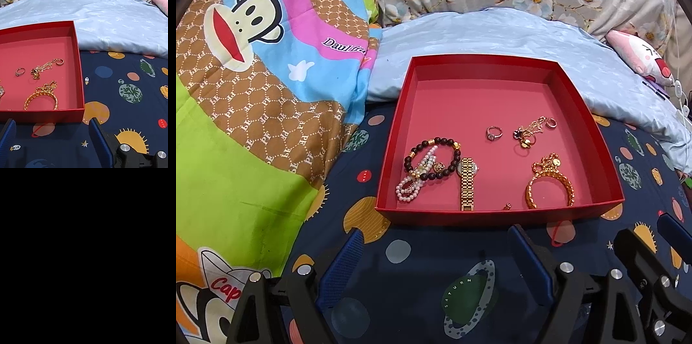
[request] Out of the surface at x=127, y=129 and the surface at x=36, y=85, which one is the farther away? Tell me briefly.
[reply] Farther: the surface at x=36, y=85
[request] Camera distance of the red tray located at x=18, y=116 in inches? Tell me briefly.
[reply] Maybe 7.1 inches.
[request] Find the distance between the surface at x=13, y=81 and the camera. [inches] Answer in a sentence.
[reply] I'd estimate 10.0 inches.
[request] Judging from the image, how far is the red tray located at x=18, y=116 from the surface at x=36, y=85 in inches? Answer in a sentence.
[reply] That's roughly 3.4 inches.
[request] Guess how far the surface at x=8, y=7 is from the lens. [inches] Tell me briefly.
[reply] Looks like 26.6 inches.
